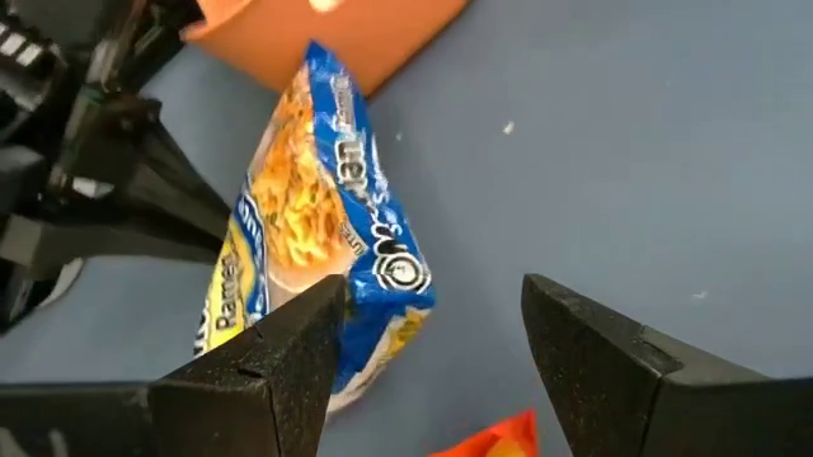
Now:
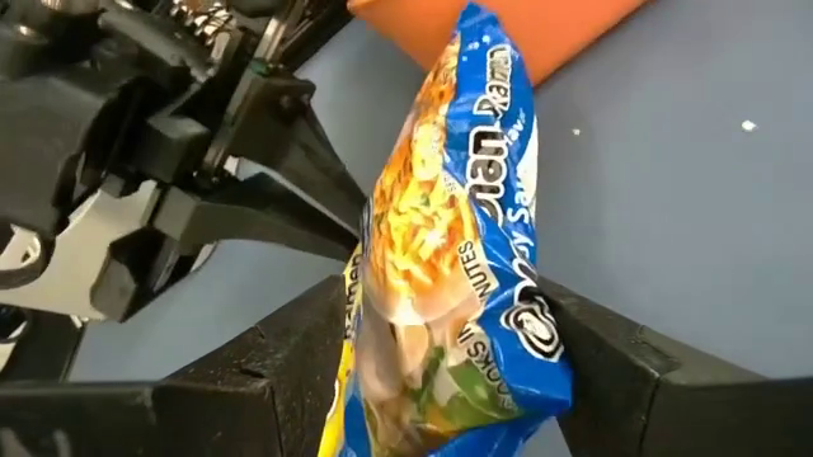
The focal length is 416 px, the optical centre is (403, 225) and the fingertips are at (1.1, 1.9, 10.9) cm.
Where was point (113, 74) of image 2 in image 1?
out of view
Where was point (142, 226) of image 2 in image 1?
out of view
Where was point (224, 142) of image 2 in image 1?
[66, 165]
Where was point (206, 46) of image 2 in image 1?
[28, 73]
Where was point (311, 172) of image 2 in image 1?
[164, 186]
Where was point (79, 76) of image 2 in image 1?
out of view
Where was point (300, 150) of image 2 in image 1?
[148, 168]
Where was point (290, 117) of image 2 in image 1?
[136, 135]
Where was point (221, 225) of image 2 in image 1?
[78, 244]
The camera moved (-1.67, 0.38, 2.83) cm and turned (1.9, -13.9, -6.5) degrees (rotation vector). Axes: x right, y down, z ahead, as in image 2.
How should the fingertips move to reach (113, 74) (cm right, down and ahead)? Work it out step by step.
Same point in image 1: out of view, so can't triangulate
Depth by eye ≈ 11.8 cm
Right of the camera = (x - centre x) · depth / focal length = (113 - 403) · 11.8 / 416 = -8.2 cm
Down from the camera = (y - centre y) · depth / focal length = (74 - 225) · 11.8 / 416 = -4.3 cm
Offset = (right, down, depth) - fingertips = (-8.2, -4.3, 11.8) - (1.1, 1.9, 10.9) = (-9.3, -6.2, 0.9) cm
Between the fingers? no
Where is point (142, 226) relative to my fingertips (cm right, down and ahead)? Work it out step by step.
Same point in image 1: out of view, so can't triangulate
Depth by eye ≈ 16.1 cm
Right of the camera = (x - centre x) · depth / focal length = (142 - 403) · 16.1 / 416 = -10.1 cm
Down from the camera = (y - centre y) · depth / focal length = (226 - 225) · 16.1 / 416 = 0.0 cm
Offset = (right, down, depth) - fingertips = (-10.1, 0.0, 16.1) - (1.1, 1.9, 10.9) = (-11.2, -1.9, 5.2) cm
Between the fingers? no
